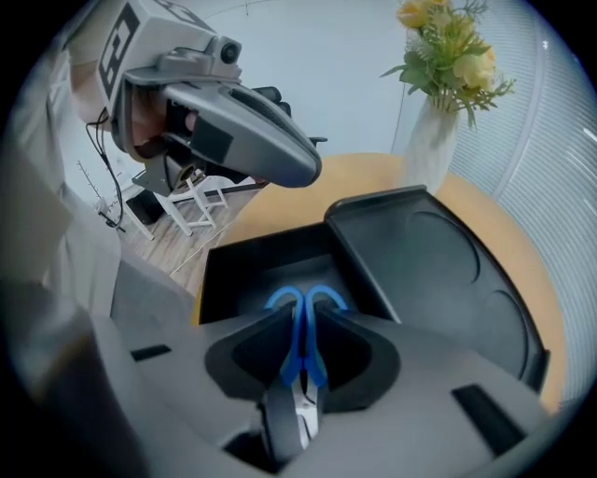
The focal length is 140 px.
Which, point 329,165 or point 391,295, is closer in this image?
point 391,295

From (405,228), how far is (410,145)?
0.529ft

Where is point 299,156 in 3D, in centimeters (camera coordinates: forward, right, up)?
(7.0, 0.0, 4.5)

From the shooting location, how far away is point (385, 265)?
0.089 metres

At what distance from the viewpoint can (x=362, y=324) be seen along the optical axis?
6.4 cm

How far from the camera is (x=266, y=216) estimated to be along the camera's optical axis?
22.6cm

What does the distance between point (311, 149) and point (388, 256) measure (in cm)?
9.1

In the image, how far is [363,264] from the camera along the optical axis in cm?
9.2

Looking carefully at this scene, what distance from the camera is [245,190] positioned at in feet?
5.165

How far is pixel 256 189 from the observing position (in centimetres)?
155.8

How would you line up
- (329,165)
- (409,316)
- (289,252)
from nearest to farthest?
(409,316) → (289,252) → (329,165)

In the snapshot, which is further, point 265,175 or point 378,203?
point 378,203

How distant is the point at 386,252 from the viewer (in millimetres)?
95

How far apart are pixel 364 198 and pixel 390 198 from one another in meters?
0.033

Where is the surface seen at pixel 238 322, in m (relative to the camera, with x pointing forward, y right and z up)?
(0.067, -0.034, -0.046)

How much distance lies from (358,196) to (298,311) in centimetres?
11.1

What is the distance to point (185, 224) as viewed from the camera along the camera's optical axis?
109.0cm
